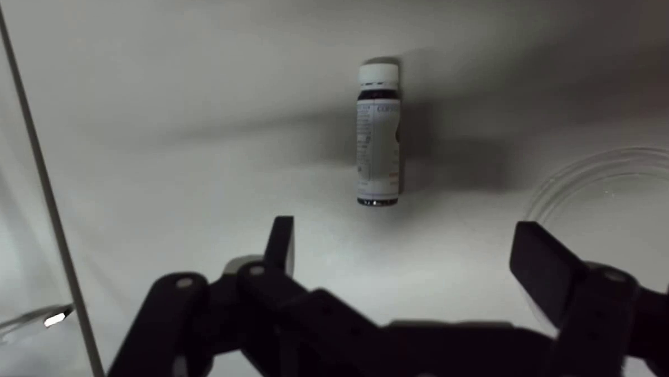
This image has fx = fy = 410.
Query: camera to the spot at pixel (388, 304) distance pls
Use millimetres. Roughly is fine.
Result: Close to 265 millimeters.
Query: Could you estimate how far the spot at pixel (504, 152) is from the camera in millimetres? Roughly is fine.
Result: Looks like 239 millimeters.
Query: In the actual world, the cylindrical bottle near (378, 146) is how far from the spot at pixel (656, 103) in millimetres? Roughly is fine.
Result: Best guess: 151 millimeters.
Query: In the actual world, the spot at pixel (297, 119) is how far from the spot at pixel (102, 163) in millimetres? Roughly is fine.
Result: They're about 139 millimeters apart.
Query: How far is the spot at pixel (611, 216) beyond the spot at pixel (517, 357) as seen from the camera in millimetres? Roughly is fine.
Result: The spot at pixel (611, 216) is farther by 150 millimeters.
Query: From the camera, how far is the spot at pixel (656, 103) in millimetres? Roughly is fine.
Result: Estimated at 225 millimeters.
